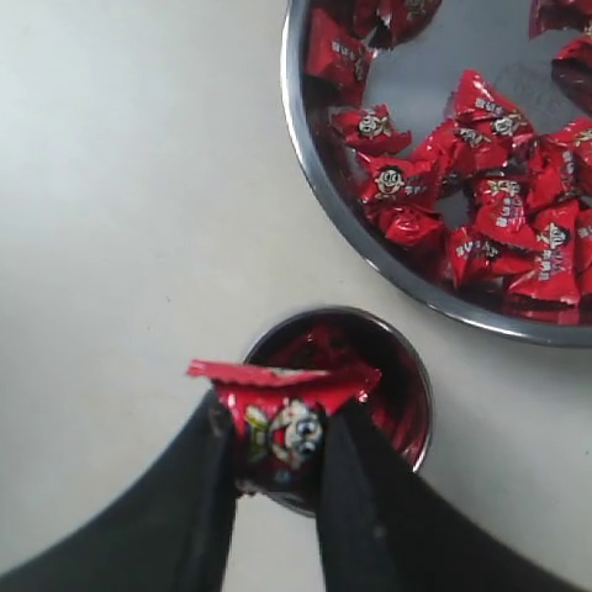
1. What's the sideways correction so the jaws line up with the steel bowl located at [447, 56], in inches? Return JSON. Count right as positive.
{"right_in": 3.2}
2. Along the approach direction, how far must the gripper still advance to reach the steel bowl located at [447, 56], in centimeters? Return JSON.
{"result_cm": 20.8}
